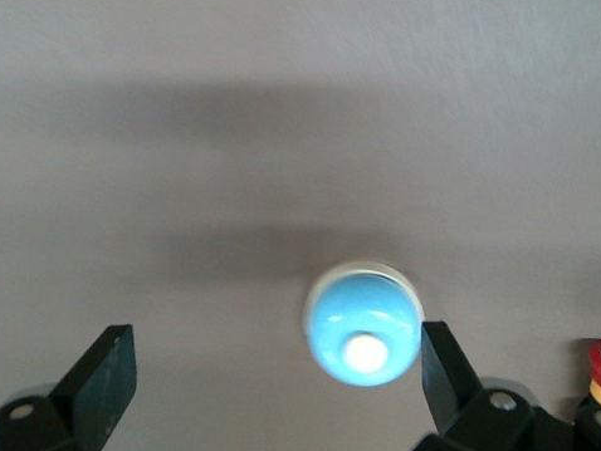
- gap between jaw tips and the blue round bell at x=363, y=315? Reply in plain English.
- Straight-line range from the fingertips to the blue round bell at x=363, y=315: 0.089 meters.
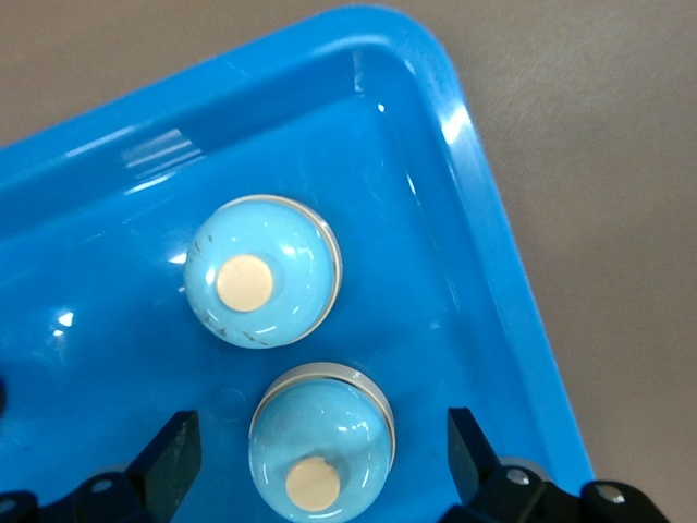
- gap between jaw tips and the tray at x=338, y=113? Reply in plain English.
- Straight-line range from the fingertips to the tray at x=338, y=113: 0.125 meters.
